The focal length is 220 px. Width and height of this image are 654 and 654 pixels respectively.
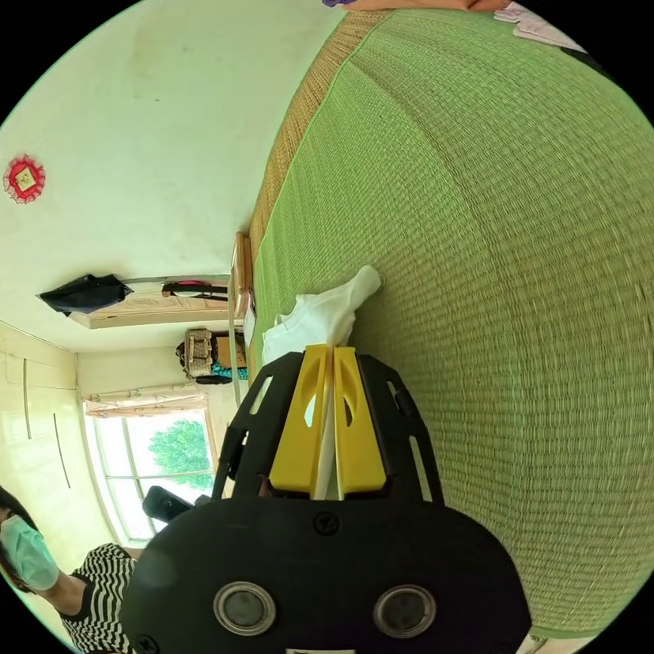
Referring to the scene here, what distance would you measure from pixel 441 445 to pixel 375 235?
0.726ft

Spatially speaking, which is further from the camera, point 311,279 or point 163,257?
point 163,257

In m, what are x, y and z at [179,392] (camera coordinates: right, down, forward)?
(-2.157, 0.897, 2.738)

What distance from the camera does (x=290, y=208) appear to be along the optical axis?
51.1 cm

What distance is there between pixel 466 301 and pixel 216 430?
3631 millimetres

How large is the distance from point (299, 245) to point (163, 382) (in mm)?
3391

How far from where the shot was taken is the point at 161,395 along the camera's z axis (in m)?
2.609

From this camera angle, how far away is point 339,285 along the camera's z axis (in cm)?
31.3

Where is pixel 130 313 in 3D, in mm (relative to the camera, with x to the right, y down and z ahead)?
(-2066, -205, 1832)

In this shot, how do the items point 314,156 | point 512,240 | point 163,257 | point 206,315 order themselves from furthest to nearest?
point 206,315 > point 163,257 > point 314,156 > point 512,240

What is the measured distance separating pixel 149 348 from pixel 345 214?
3621 millimetres

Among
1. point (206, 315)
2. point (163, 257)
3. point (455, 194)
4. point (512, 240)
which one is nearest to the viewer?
point (512, 240)

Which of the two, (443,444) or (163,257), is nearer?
(443,444)

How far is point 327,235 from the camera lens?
34.9 centimetres

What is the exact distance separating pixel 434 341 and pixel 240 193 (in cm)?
104.4

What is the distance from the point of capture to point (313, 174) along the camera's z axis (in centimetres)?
39.1

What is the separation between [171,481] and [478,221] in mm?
4342

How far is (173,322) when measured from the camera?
212.0cm

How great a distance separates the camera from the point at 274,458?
0.204 feet

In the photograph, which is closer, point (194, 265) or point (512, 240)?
point (512, 240)

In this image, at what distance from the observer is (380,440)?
0.068m

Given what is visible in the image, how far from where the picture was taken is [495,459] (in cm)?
11.0

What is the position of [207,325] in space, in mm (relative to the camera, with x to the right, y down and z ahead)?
(-1426, -43, 2462)
